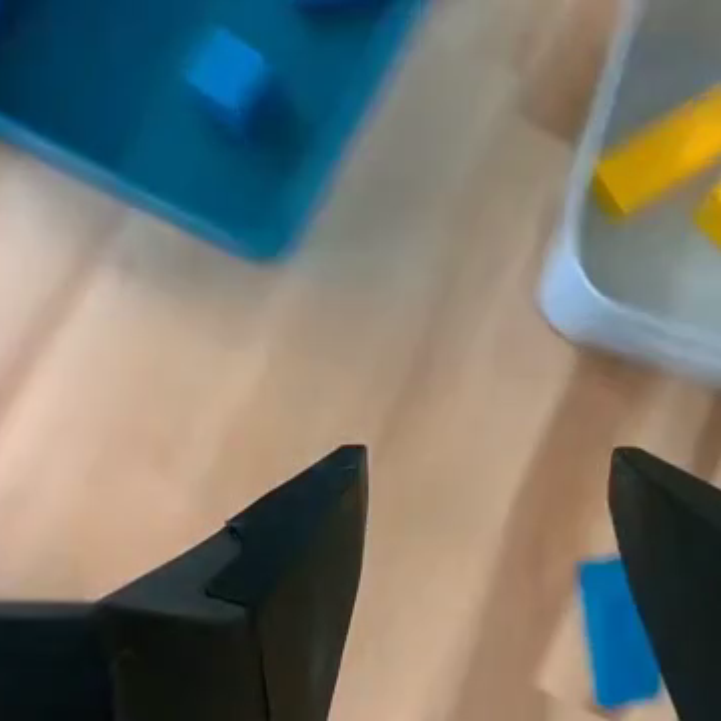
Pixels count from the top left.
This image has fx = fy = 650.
Input: What sign is the blue cube located at (229,77)'s horizontal offset from centre if leftward counts as positive, negative or positive?
Output: Positive.
Input: In which direction, right or left, would the yellow block located at (705,129) travel across the frame if it were taken away from the middle?
Output: Right.
Input: If grasping right here misses the blue cube located at (229,77), should the retry be further to the right or left in the camera view?
Output: Left.
